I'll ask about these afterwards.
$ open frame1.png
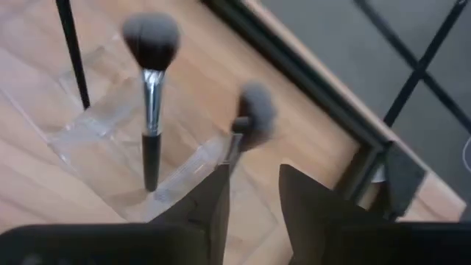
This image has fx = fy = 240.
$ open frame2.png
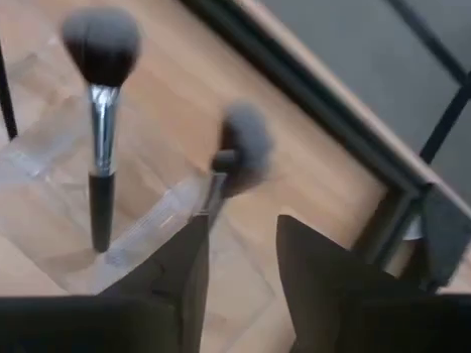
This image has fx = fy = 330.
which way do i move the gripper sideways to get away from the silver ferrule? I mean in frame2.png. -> Right
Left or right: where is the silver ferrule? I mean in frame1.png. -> Left
